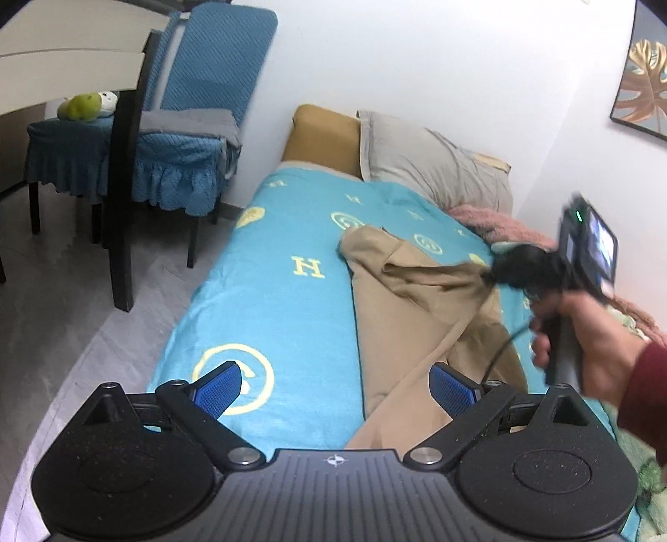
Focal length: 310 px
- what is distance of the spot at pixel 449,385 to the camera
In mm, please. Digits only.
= 115
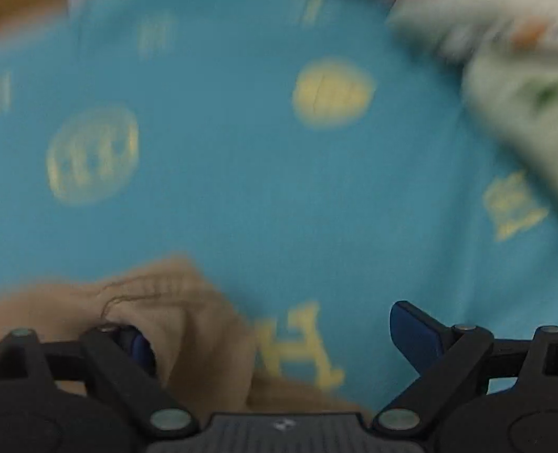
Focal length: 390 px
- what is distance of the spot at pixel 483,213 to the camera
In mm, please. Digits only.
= 233
